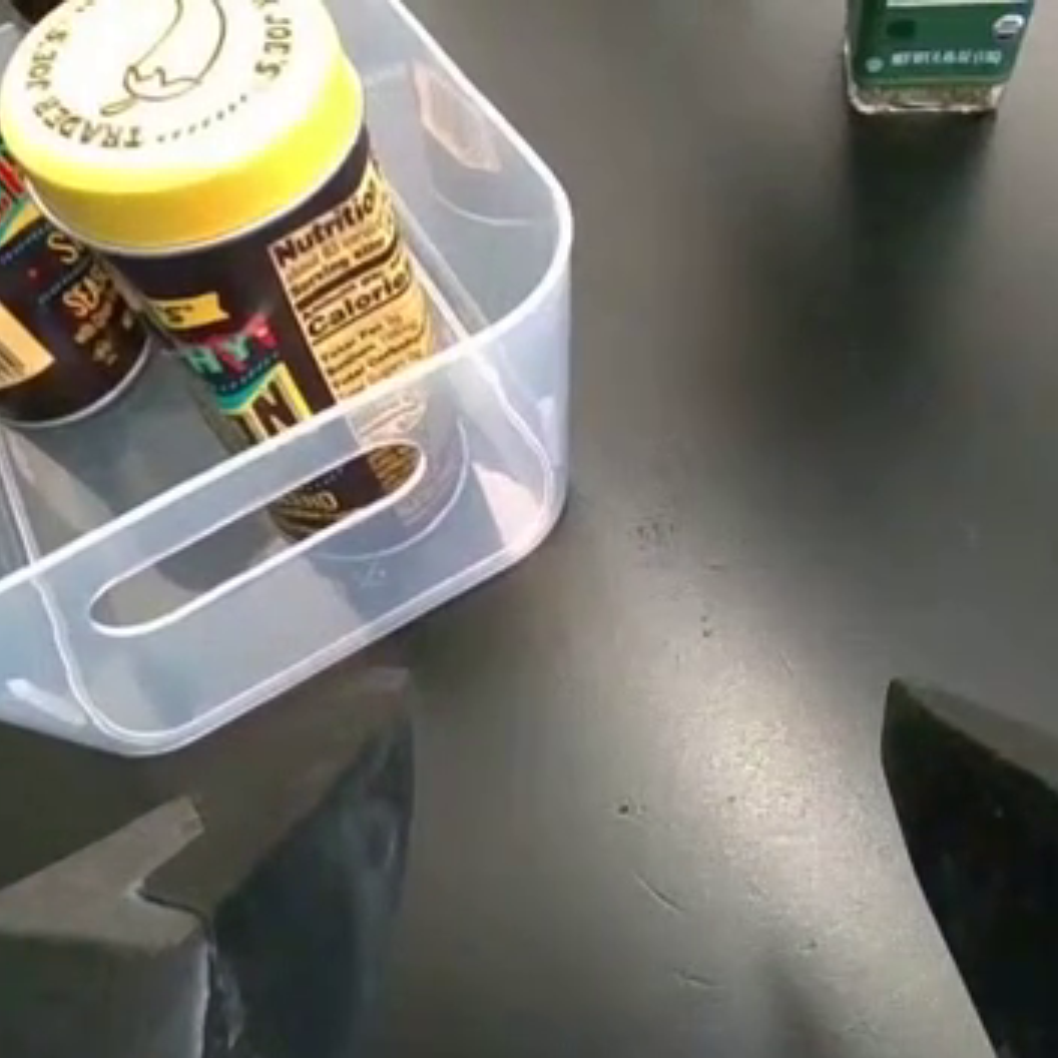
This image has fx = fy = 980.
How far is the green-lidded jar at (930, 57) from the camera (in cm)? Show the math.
True size: about 4.5 cm
Edges: (846, 57), (1017, 57)
Size in the image = 1017 - 846 = 171 px
Distance = focal length * true size / size in the image = 980 * 4.5 / 171 = 25.8 cm
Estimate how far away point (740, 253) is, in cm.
26.1
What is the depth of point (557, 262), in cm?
15.2
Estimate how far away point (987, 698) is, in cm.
19.9
